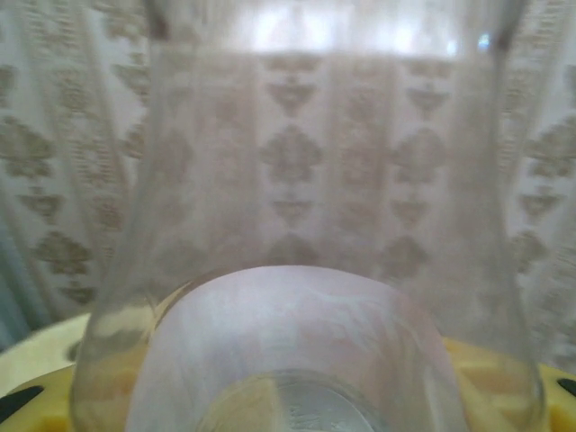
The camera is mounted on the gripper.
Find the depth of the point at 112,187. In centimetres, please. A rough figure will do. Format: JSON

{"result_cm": 39}

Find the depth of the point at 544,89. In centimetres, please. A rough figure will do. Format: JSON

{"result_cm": 34}

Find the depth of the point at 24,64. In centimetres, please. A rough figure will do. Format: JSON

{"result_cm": 32}

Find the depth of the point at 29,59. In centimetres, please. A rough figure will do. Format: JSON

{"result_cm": 32}

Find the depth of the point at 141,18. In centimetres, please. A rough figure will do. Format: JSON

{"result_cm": 31}

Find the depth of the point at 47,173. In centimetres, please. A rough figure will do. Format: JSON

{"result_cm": 38}

